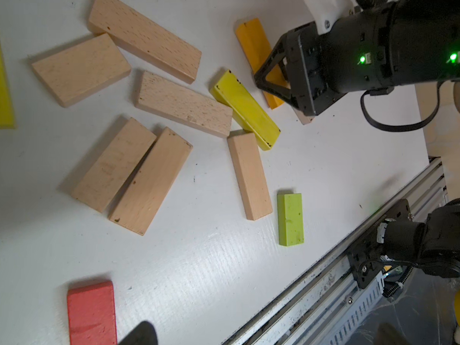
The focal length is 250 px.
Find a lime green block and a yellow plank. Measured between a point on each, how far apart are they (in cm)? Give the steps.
Lime green block: pixel (288, 201), depth ≈ 30.6 cm
Yellow plank: pixel (227, 91), depth ≈ 26.2 cm
Offset across the image ≈ 12.7 cm
Depth offset = 30.6 − 26.2 = 4.4 cm
Distance = √(offset across the image² + depth offset²) = √(12.7² + 4.4²) = 13.4 cm
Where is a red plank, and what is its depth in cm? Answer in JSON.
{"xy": [91, 310], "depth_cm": 18.9}
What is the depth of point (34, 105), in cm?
18.4
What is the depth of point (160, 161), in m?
0.221
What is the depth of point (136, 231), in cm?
20.8
